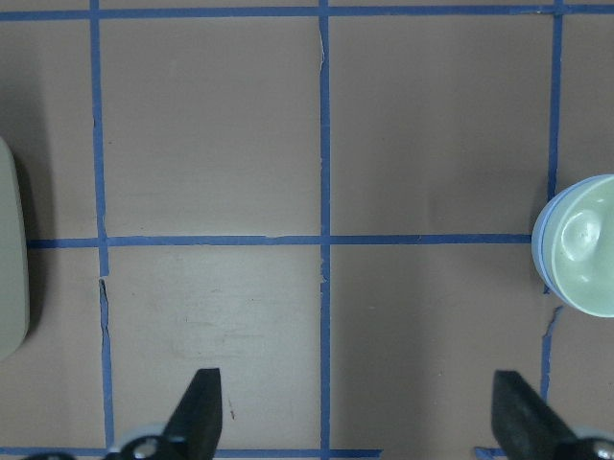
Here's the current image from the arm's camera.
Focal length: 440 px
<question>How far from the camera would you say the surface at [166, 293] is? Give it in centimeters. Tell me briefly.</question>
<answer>The depth of the surface at [166, 293] is 49.1 centimeters.</answer>
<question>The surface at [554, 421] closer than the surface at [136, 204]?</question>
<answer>yep</answer>
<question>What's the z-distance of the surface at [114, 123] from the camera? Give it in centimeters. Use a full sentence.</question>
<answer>Along the camera's viewing axis, the surface at [114, 123] is 47.8 centimeters out.</answer>
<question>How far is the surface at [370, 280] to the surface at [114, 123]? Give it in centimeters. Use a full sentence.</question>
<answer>The direct distance between the surface at [370, 280] and the surface at [114, 123] works out to 32.4 centimeters.</answer>
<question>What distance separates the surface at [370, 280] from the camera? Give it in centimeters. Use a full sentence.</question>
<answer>Seen from the camera, the surface at [370, 280] lies at a depth of 48.4 centimeters.</answer>
